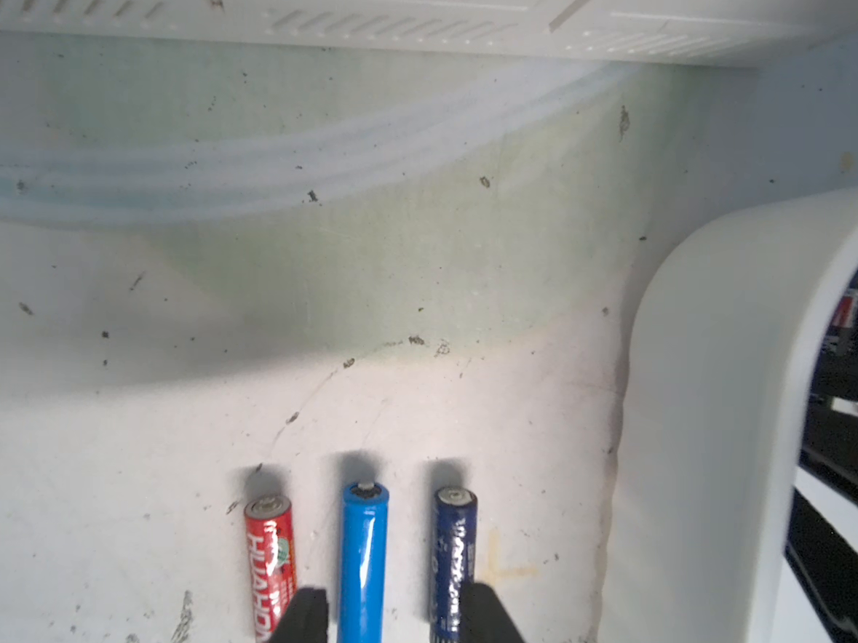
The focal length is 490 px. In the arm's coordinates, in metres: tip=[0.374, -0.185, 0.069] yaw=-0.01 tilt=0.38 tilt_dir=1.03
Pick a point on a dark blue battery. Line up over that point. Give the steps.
Dark blue battery: at (453, 543)
Where the gripper would land: (358, 461)
Gap right in the picture: about 0.027 m
Gap up in the picture: about -0.022 m
Picture right, in the arm's axes = (cos(yaw), sin(yaw)) = (cos(-0.01), sin(-0.01)) = (1.000, -0.010)
Picture up, in the arm's axes = (-sin(yaw), cos(yaw)) = (0.010, 1.000)
Move = gap right * picture right + gap up * picture up = 0.027 * (1.000, -0.010) + (-0.022) * (0.010, 1.000) = (0.027, -0.022) m
Goal = tip + move = (0.374, -0.185) + (0.027, -0.022) = (0.401, -0.207) m
Distance to move = sqrt(0.027^2 + (-0.022)^2) = 0.035 m
Lined up already (within 0.02 m)? 0.035 >= 0.02, so no
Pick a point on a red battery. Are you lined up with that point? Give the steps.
Red battery: at (269, 513)
Where the gripper would land: (358, 461)
Gap right in the picture: about -0.026 m
Gap up in the picture: about -0.008 m
Picture right, in the arm's axes = (cos(yaw), sin(yaw)) = (cos(-0.01), sin(-0.01)) = (1.000, -0.010)
Picture up, in the arm's axes = (-sin(yaw), cos(yaw)) = (0.010, 1.000)
Move = gap right * picture right + gap up * picture up = -0.026 * (1.000, -0.010) + (-0.008) * (0.010, 1.000) = (-0.026, -0.008) m
Goal = tip + move = (0.374, -0.185) + (-0.026, -0.008) = (0.348, -0.193) m
Distance to move = sqrt((-0.026)^2 + (-0.008)^2) = 0.027 m
Lined up (within 0.02 m)? 0.027 >= 0.02, so no
